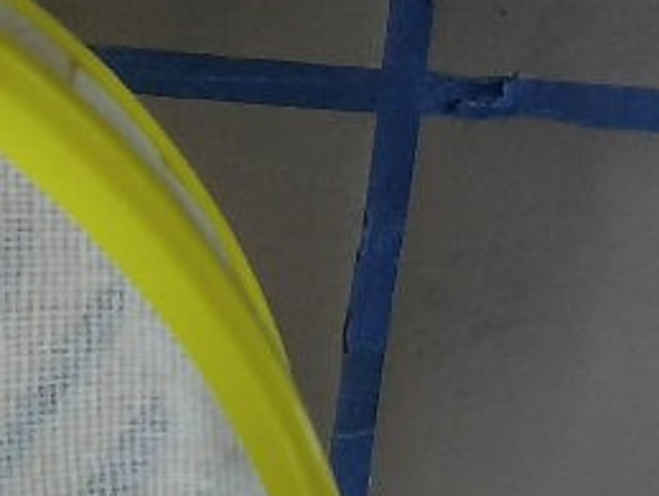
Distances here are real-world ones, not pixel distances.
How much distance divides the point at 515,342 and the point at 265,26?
97mm

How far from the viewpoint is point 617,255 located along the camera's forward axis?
11.26 inches

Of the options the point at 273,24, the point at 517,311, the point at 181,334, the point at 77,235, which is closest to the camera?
the point at 181,334

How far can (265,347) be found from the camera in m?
0.120

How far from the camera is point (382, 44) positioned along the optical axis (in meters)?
0.264

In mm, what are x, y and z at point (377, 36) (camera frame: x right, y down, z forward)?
(10, -46, 263)

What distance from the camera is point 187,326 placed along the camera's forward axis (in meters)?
0.114

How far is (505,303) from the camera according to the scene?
28.5 centimetres

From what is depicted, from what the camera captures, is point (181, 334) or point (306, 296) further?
point (306, 296)

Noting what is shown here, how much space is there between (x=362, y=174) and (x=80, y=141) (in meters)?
0.167

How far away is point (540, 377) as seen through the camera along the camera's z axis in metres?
0.292

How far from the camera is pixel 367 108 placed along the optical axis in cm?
26.7

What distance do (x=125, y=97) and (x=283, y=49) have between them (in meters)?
0.115

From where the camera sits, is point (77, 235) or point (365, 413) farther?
point (365, 413)

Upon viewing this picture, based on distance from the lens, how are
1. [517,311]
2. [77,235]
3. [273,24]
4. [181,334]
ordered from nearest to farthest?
[181,334], [77,235], [273,24], [517,311]

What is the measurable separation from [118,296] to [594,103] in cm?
16.1

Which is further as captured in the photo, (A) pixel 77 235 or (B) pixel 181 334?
(A) pixel 77 235

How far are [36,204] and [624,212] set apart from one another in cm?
17.6

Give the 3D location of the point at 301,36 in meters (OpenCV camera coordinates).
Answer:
(-0.006, -0.046, 0.260)

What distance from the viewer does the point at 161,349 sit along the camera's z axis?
14.6 centimetres

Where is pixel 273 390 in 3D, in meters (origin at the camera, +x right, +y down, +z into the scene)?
(-0.006, 0.014, 0.120)

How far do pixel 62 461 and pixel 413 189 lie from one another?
14.0 cm

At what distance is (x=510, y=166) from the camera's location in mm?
276
